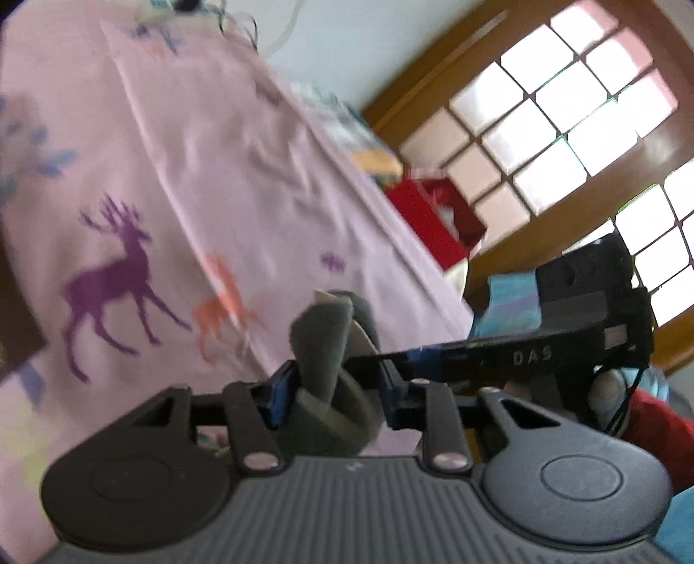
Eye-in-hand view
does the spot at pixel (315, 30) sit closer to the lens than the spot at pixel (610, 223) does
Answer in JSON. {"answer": true}
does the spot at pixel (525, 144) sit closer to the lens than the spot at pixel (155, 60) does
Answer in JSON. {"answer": false}
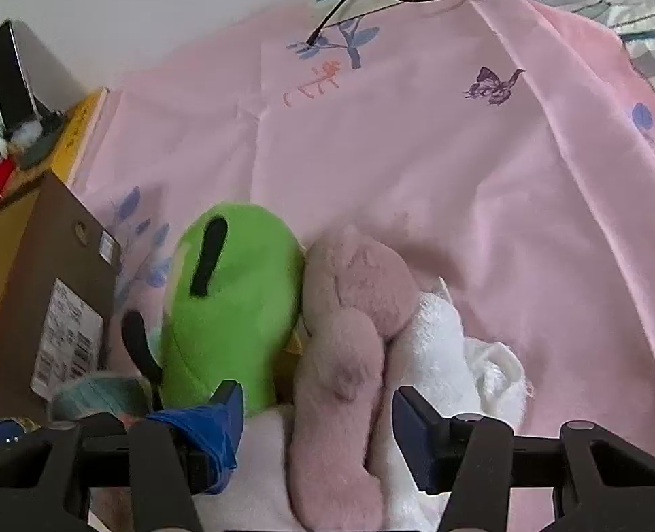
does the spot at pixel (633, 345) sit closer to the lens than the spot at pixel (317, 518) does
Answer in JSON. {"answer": false}
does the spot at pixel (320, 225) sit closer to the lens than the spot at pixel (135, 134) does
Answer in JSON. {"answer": true}
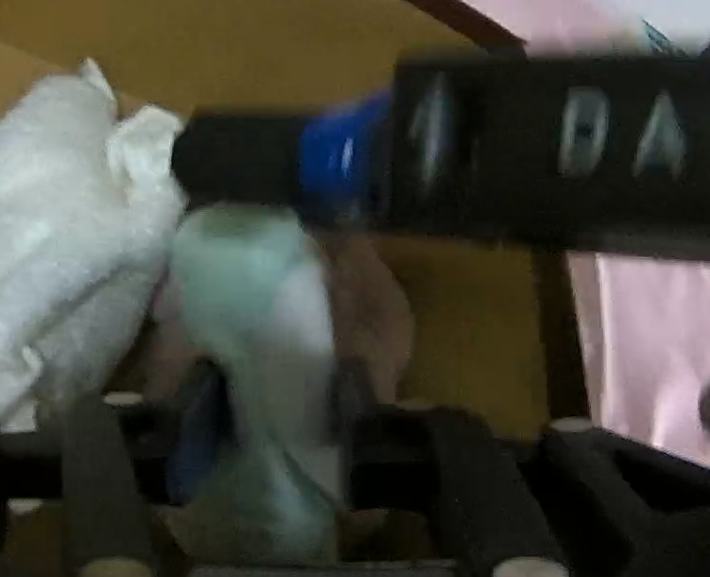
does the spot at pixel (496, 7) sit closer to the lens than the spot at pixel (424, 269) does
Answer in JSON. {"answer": false}
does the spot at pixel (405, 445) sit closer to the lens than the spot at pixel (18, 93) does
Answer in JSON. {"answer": true}
